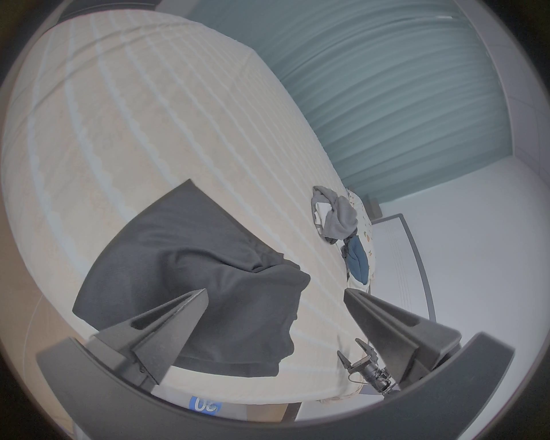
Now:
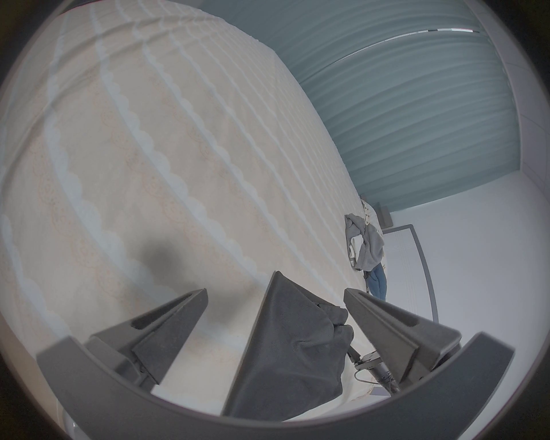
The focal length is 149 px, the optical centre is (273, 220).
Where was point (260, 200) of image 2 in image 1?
[187, 132]
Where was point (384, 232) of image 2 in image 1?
[373, 222]
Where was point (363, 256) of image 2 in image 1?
[329, 221]
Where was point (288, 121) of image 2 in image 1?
[245, 96]
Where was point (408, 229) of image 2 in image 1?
[398, 219]
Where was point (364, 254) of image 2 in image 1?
[330, 219]
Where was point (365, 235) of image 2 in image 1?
[334, 204]
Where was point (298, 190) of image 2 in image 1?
[238, 140]
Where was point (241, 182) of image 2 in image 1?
[173, 118]
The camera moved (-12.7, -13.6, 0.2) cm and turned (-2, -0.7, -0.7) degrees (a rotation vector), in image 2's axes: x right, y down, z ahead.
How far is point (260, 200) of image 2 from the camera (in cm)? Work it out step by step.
Same point in image 1: (187, 132)
Lens distortion: too large to triangulate
Depth ≈ 20.9 cm
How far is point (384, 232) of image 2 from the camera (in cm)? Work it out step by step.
Same point in image 1: (373, 222)
Lens distortion: too large to triangulate
Depth ≈ 136.6 cm
